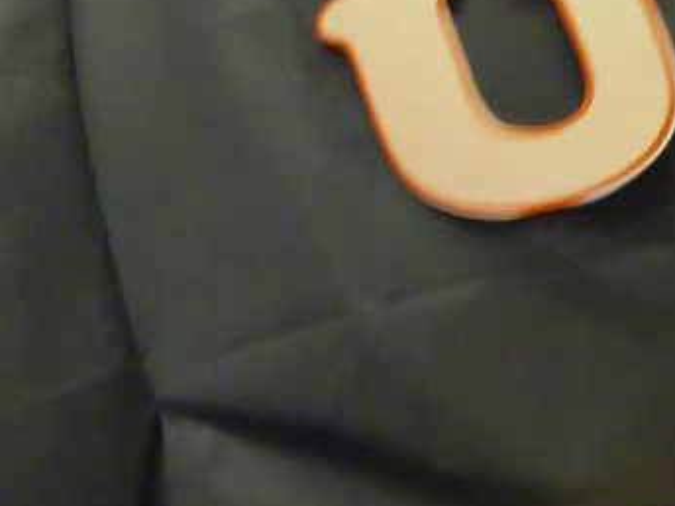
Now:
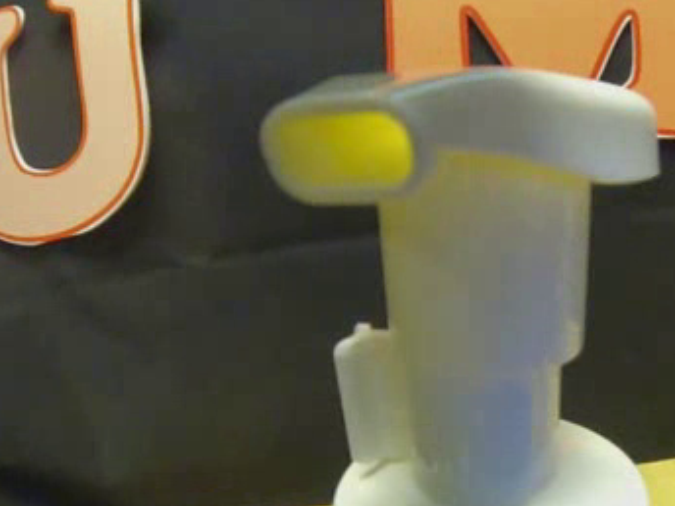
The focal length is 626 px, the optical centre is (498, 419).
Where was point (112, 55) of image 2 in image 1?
[616, 8]
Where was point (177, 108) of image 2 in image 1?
out of view
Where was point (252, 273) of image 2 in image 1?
out of view
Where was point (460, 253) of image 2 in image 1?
moved
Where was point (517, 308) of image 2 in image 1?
moved
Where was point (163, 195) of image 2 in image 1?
out of view
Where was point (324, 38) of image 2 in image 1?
out of view
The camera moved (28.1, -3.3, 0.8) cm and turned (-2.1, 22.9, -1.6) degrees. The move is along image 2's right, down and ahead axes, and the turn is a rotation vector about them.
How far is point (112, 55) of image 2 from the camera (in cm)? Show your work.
In image 1: (616, 8)
Lens distortion: too large to triangulate
Depth ≈ 38.9 cm
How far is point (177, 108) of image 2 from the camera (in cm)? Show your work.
In image 1: out of view, so can't triangulate
Depth ≈ 43.6 cm
